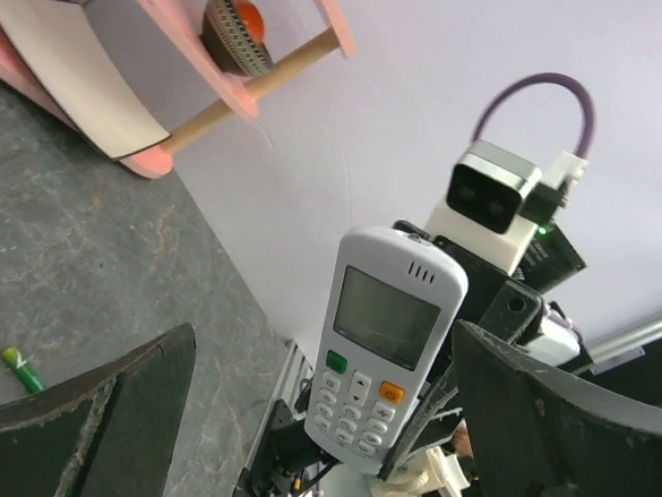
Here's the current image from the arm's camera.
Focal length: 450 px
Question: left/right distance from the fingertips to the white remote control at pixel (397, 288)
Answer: right by 27 mm

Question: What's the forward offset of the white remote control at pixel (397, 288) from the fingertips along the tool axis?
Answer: 15 mm

